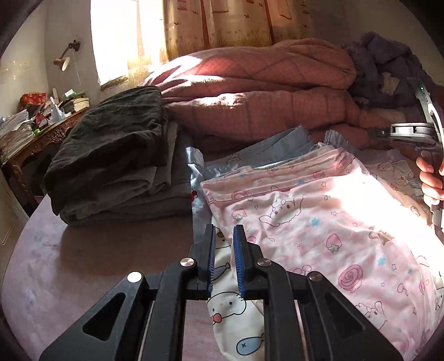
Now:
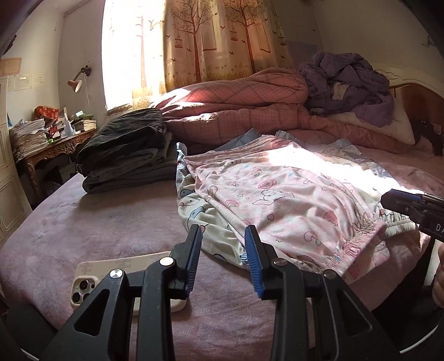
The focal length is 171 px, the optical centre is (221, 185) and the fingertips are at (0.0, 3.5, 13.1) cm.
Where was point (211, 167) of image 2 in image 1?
[251, 209]
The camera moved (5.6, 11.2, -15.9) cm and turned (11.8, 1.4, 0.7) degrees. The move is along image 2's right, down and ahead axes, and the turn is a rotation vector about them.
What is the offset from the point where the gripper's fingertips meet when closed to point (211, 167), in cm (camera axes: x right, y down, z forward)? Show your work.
In image 1: (251, 209)
Lens distortion: small
Without the rotation = (251, 209) rotated by (-11.8, -1.4, -0.7) degrees = (249, 246)
Shift in y = 246 - 167 = 79 px
Pixels from centre = 246 - 185 = 61 px
Depth = (focal length * move down - pixels from centre * move ahead) / shift = (171 * 11.2 - 61 * (-15.9)) / 79 = (1915.2 - (-969.9)) / 79 = 2885.1 / 79 = 36.5 cm
Right of the camera = (x - centre x) * depth / focal length = (211 - 221) * 36.5 / 171 = -2.1 cm
Down from the camera = (y - centre y) * depth / focal length = (167 - 185) * 36.5 / 171 = -3.8 cm
From the fingertips = (right, down, depth) - fingertips = (-2.1, -3.8, 36.5) - (0.0, 3.5, 13.1) = (-2.1, -7.3, 23.4) cm
If I closed now, would that point be between the fingertips? no
